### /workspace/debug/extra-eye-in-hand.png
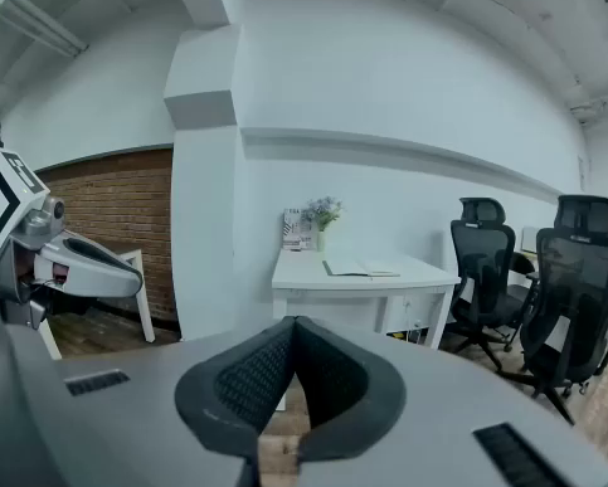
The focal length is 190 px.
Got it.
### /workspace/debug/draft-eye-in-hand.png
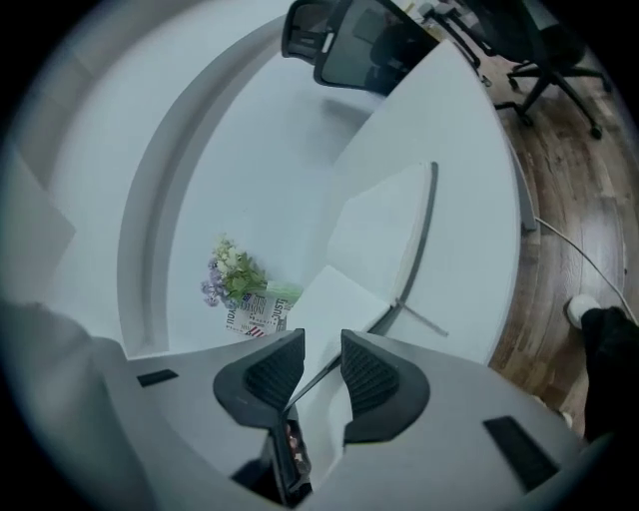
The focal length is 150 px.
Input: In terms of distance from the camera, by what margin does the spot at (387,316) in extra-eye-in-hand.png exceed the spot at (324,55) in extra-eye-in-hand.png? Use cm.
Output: 44.2
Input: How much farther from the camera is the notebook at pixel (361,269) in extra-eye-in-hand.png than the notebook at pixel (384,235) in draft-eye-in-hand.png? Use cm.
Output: 65.2
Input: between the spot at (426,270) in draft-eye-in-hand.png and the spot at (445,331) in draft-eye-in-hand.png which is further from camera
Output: spot at (426,270) in draft-eye-in-hand.png
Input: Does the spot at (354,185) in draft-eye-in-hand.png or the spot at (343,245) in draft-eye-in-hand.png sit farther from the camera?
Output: spot at (354,185) in draft-eye-in-hand.png
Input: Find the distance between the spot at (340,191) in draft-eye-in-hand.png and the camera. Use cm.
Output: 41.1
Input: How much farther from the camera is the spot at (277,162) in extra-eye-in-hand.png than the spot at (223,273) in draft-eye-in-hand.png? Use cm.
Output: 75.0
